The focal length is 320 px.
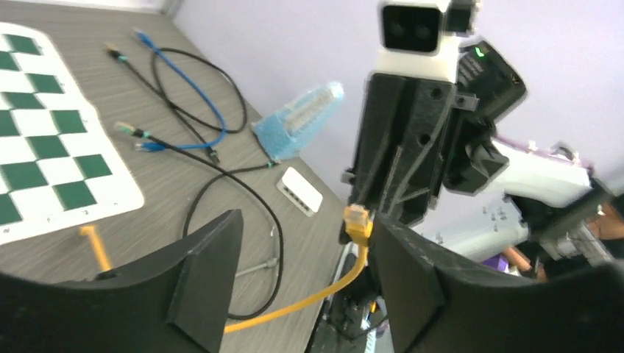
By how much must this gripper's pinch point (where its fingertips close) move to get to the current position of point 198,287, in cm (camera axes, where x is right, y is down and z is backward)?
(-2.9, 1.3, 6.1)

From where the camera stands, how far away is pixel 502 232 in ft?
1.617

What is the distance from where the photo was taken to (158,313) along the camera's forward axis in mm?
66

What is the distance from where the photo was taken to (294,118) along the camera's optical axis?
0.707 meters

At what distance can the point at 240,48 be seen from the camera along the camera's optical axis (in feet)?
2.649

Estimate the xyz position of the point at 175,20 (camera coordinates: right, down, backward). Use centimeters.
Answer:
(-35.7, -41.2, -82.6)

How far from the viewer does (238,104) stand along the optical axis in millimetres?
775

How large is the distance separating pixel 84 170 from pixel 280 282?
1.077 ft

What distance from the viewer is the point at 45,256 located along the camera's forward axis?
1.075ft

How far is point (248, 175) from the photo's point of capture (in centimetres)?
64.0

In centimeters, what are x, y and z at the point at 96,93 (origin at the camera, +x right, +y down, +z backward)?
(-34.1, -13.3, -49.7)

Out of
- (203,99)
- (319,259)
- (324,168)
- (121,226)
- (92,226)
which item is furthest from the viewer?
(324,168)

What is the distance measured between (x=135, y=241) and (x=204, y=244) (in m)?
0.366

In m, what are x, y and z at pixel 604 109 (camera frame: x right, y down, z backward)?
(0.603, -0.140, -0.649)

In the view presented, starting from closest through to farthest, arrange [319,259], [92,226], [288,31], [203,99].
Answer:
1. [92,226]
2. [319,259]
3. [203,99]
4. [288,31]

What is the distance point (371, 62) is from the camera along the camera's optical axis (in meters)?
0.739

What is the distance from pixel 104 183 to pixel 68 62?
0.231 m

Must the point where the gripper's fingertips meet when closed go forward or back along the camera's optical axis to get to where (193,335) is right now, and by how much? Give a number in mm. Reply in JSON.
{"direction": "back", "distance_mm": 63}

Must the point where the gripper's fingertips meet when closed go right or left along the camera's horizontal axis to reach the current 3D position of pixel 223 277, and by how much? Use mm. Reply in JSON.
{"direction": "left", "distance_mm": 29}

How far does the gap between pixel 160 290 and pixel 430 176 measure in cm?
19.8

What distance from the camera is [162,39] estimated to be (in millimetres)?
713

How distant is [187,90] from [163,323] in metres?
0.673

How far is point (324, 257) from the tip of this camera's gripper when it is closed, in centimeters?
52.4

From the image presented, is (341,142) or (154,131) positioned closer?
(154,131)

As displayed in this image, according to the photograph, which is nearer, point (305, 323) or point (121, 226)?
point (121, 226)

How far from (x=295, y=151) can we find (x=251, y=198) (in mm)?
204
